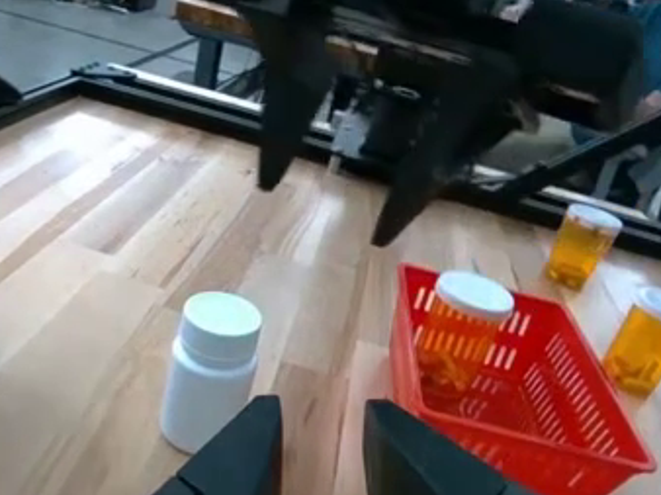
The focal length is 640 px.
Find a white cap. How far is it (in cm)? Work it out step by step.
Pixel: (466, 288)
Edges: (439, 281), (512, 310)
Apparent size = √((512 − 439)² + (310 − 281)²) = 79 px
Actual size ≈ 4.3 cm
Depth = focal length × actual size / apparent size = 640 × 4.3 / 79 = 34.8 cm
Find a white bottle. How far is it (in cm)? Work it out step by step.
Pixel: (218, 335)
Edges: (171, 367), (252, 380)
Apparent size = √((252 − 171)² + (380 − 367)²) = 82 px
Actual size ≈ 3.6 cm
Depth = focal length × actual size / apparent size = 640 × 3.6 / 82 = 28.1 cm
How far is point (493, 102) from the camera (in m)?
0.226
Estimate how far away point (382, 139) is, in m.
0.705
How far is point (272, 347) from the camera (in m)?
0.393
